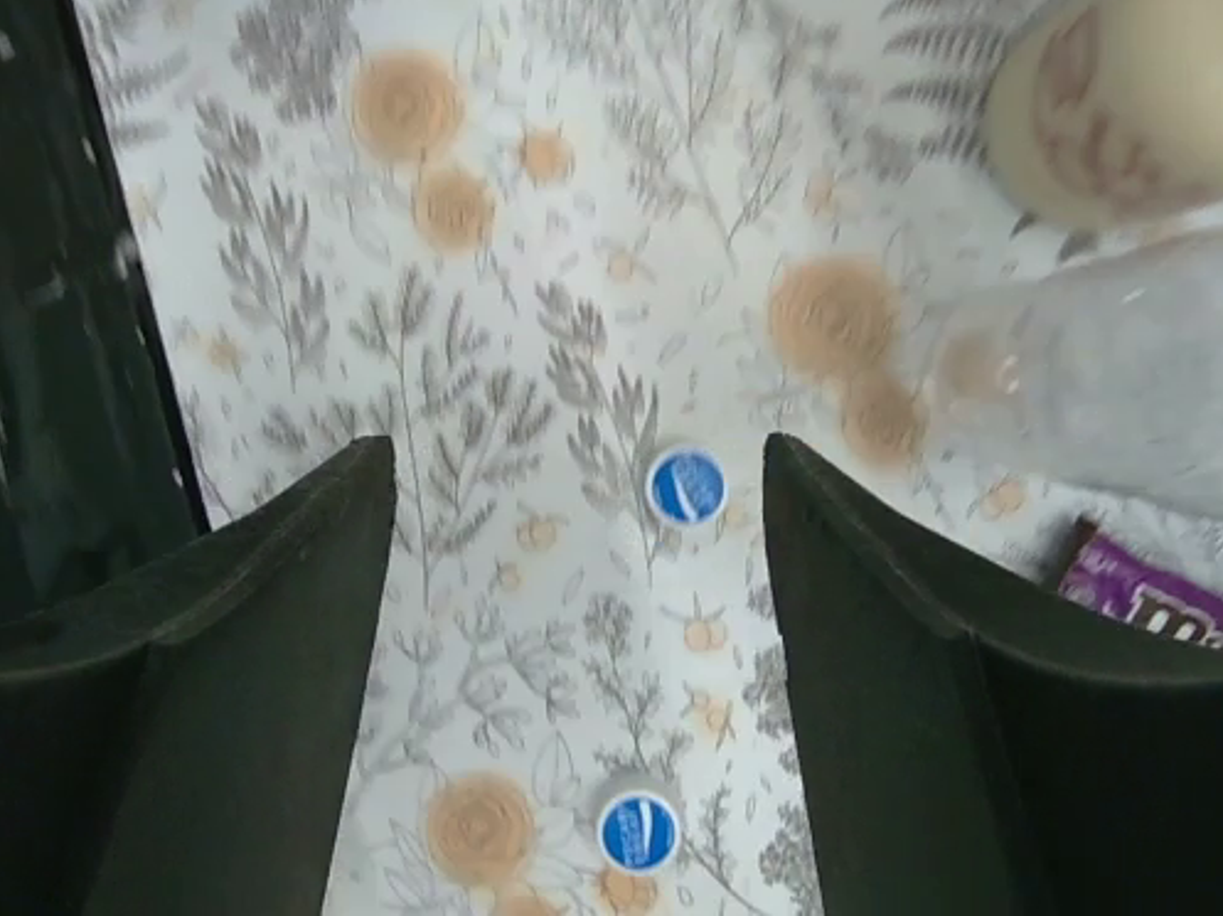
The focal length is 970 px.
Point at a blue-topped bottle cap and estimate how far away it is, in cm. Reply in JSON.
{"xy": [687, 486], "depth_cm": 33.0}
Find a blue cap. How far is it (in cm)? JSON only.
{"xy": [638, 831], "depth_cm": 32.7}
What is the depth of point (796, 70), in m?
0.351
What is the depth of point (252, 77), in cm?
35.4
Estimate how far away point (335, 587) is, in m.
0.112
